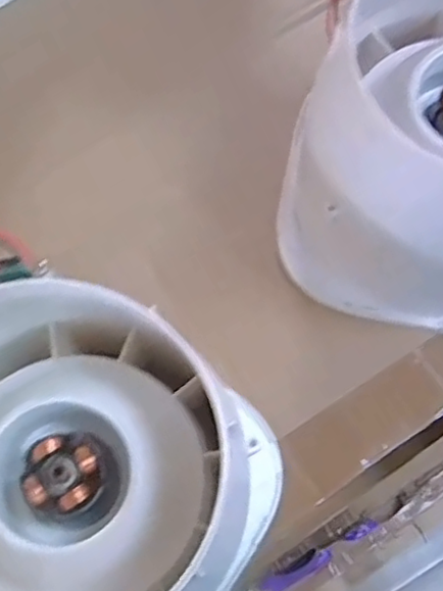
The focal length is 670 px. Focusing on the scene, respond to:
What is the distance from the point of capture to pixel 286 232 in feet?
1.064

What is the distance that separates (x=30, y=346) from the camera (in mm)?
263

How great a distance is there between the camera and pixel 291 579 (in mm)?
917

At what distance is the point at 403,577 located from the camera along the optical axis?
51.99 inches

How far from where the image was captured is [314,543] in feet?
1.841

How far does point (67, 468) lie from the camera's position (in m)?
0.223
